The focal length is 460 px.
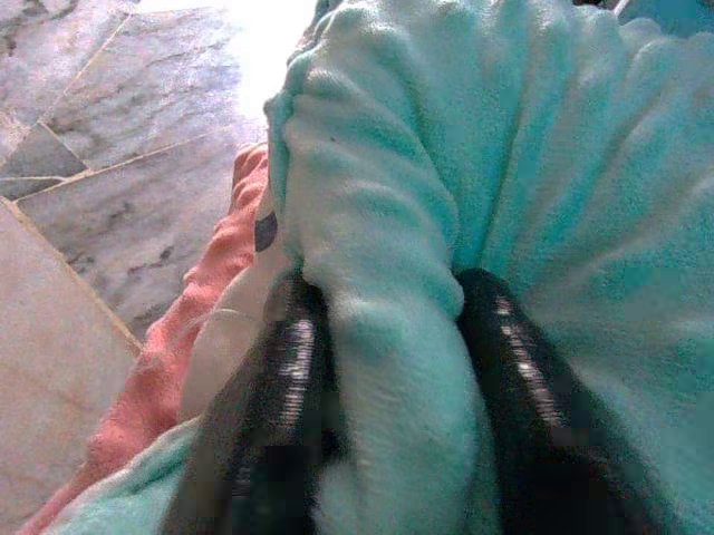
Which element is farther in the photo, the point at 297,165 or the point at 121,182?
the point at 121,182

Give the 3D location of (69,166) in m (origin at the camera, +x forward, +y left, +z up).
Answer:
(0.615, 0.394, 0.136)

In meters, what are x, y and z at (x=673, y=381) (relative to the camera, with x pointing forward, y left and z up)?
(0.071, -0.049, -0.018)

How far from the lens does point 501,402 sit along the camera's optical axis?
2.54 inches

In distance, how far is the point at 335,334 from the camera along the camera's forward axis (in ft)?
0.224

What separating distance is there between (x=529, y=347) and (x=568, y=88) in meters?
0.070

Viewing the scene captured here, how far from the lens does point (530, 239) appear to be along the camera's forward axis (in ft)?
0.332

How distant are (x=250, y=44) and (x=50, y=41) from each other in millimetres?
357

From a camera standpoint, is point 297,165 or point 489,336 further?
point 297,165

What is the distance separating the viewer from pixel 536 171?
0.340 feet

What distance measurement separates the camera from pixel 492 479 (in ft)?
0.208

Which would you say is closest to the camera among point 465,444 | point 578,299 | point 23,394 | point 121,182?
point 465,444

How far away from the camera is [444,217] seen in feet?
0.313

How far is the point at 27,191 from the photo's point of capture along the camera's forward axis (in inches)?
22.47

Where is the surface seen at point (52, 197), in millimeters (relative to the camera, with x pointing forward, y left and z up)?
(578, 392, 88)

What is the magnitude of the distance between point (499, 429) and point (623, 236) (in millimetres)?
52

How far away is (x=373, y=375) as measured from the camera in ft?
0.207

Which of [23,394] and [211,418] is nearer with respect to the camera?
[211,418]

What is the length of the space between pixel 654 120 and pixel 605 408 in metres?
0.068

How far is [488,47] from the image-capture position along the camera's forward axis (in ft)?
0.356

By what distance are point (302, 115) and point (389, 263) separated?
4.9 cm

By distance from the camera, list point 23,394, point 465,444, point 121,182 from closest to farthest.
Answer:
point 465,444 < point 23,394 < point 121,182

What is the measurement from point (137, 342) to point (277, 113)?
1.537 feet
